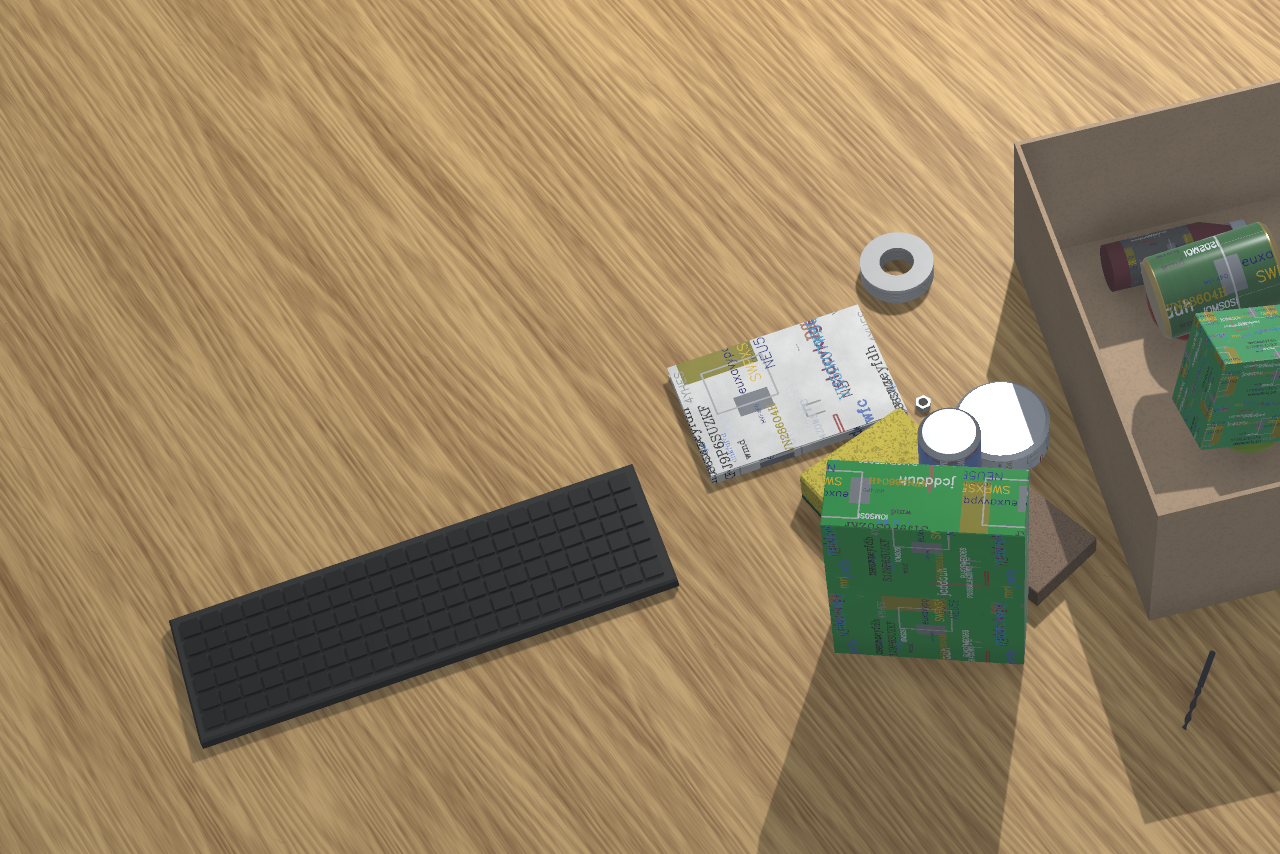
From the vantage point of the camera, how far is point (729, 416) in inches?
94.75

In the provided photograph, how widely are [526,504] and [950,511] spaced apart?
17.58 inches

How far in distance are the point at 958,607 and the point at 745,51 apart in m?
0.726

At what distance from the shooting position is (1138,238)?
2.423m

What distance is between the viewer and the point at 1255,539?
7.157 ft

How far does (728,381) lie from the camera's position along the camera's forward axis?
7.965ft

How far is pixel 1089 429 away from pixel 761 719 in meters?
0.384

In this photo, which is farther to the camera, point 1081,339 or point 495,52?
point 495,52

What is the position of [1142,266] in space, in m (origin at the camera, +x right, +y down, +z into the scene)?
(0.435, -0.139, 2.309)

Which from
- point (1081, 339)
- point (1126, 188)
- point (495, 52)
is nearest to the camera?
point (1081, 339)

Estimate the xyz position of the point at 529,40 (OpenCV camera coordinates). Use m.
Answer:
(-0.112, -0.392, 2.703)

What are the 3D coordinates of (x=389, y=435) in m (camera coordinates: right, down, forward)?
(-0.231, 0.008, 2.454)

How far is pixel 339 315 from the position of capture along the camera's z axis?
253.7 centimetres

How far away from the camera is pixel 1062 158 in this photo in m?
2.367

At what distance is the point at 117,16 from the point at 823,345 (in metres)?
0.871

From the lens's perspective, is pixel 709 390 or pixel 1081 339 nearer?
pixel 1081 339

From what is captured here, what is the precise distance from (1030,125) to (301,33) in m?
0.755

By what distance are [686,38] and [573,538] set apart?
599 mm

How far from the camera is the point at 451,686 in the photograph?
230.1 cm

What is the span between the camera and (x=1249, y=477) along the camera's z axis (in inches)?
91.34

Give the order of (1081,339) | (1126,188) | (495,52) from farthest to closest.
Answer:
1. (495,52)
2. (1126,188)
3. (1081,339)

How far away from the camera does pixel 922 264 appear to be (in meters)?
2.467
